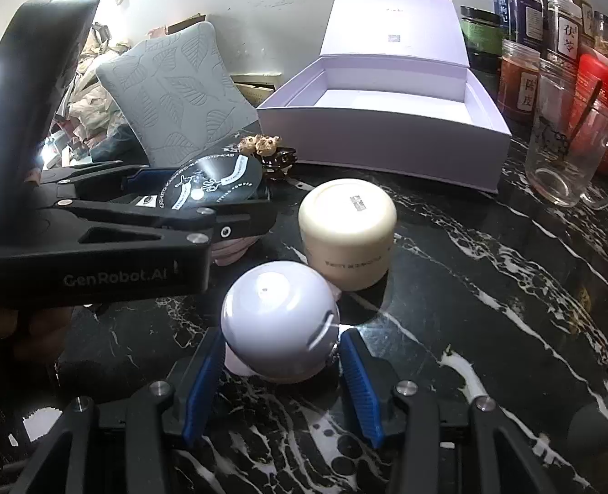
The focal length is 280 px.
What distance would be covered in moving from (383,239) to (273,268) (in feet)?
0.19

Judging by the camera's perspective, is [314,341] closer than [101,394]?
Yes

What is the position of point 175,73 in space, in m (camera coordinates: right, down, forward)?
(-0.395, -0.565, 0.707)

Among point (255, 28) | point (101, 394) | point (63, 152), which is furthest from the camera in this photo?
point (63, 152)

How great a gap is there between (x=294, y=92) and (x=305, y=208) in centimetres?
22.2

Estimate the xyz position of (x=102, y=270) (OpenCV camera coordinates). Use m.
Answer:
(-0.059, 0.006, 0.067)

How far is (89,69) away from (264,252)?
2472mm

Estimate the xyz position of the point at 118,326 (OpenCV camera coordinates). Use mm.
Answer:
(-139, 59, 172)

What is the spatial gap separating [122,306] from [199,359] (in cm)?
14.2

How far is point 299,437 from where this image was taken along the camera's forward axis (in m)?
0.12

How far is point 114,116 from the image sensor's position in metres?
1.47

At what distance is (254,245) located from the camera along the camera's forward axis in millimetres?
204

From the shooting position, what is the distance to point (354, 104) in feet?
1.12

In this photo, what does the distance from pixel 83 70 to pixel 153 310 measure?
2.50 m

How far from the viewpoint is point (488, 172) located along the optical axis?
0.638 feet

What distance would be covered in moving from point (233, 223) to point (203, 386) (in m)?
0.07

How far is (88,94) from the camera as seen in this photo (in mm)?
1412

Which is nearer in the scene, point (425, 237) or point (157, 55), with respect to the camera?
point (425, 237)

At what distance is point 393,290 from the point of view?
16.4 cm

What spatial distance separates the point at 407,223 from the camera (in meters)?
0.20

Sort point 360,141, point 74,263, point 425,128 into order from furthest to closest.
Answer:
point 360,141, point 425,128, point 74,263

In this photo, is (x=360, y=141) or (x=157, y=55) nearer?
(x=360, y=141)

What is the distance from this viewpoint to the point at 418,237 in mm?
187
